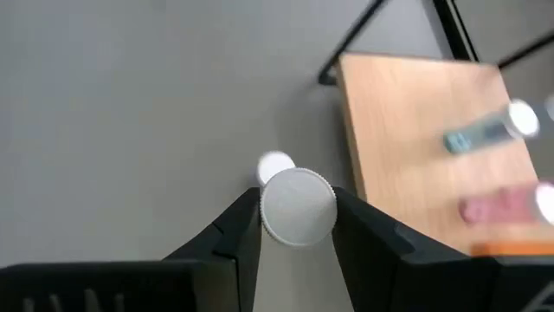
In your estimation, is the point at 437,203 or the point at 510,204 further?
the point at 437,203

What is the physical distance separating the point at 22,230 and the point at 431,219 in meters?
0.306

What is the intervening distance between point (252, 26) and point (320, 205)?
249 mm

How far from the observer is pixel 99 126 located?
0.225 metres

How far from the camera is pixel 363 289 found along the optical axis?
81 millimetres

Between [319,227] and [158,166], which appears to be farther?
[158,166]

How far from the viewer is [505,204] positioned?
0.673 feet

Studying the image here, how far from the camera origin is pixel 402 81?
0.861 feet

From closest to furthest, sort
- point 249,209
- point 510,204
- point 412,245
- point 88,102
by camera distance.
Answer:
point 412,245 → point 249,209 → point 510,204 → point 88,102

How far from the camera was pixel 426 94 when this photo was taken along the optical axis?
0.872 feet

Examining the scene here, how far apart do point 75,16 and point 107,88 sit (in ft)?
0.246

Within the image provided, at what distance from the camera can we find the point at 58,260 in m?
0.194

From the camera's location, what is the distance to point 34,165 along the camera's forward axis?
8.12 inches

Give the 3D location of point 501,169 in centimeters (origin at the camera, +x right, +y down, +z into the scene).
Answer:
(21.6, 1.4, 26.5)

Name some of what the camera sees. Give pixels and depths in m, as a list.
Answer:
- white-capped bottle (299,206): 0.093 m

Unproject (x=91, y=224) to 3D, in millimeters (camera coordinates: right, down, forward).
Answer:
(-135, 51, 205)

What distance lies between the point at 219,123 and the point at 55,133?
4.95 inches

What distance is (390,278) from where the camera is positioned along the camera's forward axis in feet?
0.216
